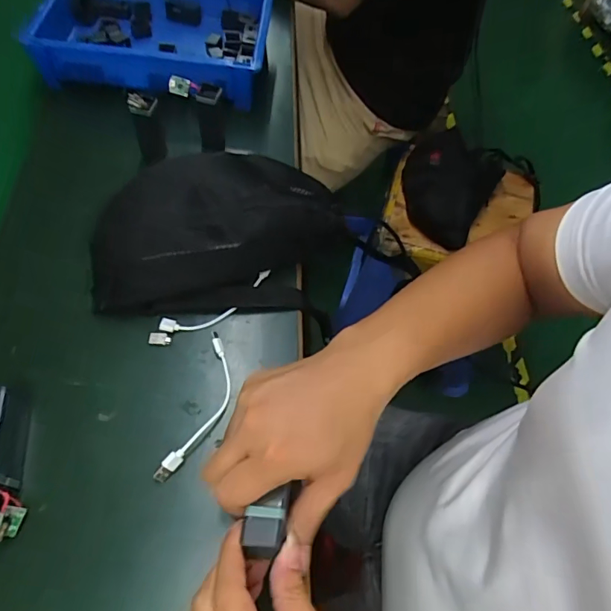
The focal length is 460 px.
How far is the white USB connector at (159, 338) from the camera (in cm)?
46.8
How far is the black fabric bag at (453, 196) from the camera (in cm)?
94.1
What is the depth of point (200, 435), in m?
0.424
